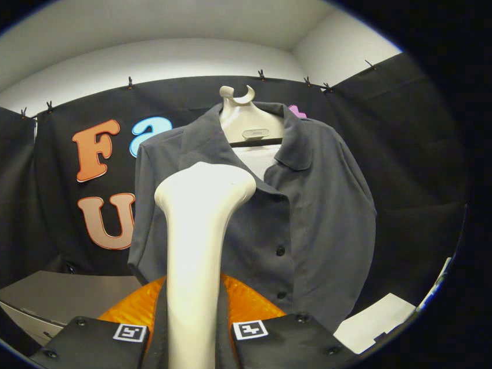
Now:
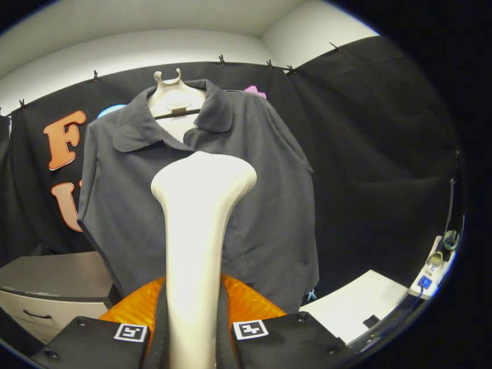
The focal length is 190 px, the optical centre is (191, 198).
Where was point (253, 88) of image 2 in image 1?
[294, 108]
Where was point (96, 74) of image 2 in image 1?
[131, 81]
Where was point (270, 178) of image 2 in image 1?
[340, 221]
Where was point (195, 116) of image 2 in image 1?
[274, 148]
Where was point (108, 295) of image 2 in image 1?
hidden
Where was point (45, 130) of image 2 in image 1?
[74, 137]
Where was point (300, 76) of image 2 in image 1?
[337, 95]
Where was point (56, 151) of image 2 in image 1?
[86, 162]
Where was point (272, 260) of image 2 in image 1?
[328, 300]
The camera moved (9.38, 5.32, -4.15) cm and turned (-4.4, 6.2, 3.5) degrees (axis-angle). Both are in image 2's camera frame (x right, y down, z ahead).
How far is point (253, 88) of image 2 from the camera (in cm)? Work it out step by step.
In image 1: (294, 108)
Lens distortion: too large to triangulate
Depth ≈ 91.2 cm
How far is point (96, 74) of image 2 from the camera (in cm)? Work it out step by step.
In image 1: (131, 81)
Lens distortion: too large to triangulate
Depth ≈ 86.1 cm
